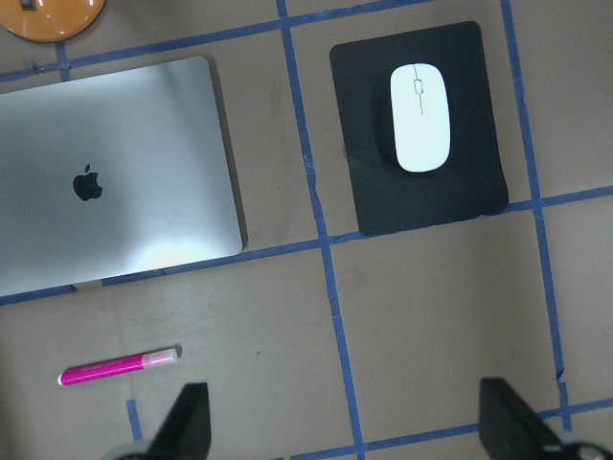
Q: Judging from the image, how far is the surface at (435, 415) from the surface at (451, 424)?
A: approx. 2.1 centimetres
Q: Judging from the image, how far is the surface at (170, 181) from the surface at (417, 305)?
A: approx. 30.2 centimetres
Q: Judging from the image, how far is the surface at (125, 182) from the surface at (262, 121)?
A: approx. 16.1 centimetres
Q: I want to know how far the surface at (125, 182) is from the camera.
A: approx. 47.7 centimetres
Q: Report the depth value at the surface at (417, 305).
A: approx. 49.5 centimetres
